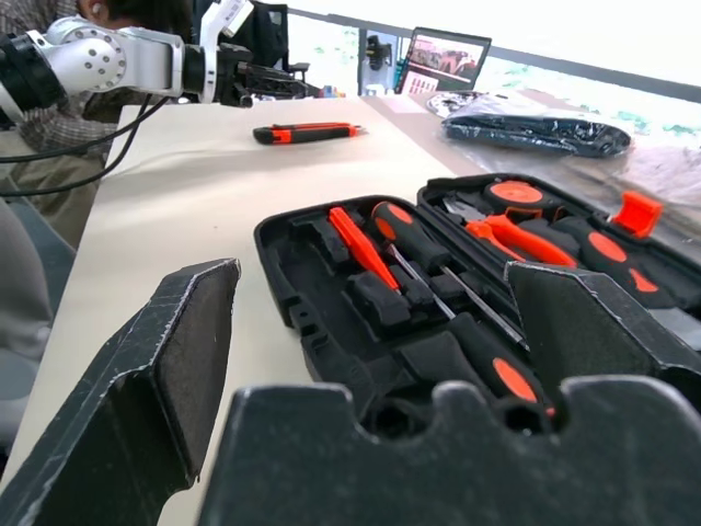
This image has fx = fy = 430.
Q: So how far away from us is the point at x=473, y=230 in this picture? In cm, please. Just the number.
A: 33.7
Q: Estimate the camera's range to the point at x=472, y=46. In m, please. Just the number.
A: 0.963
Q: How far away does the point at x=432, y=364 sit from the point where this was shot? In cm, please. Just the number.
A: 22.7
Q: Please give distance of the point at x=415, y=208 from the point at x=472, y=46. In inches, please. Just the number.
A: 30.5
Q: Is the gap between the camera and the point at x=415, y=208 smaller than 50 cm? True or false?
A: true
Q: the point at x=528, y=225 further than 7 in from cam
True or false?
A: true
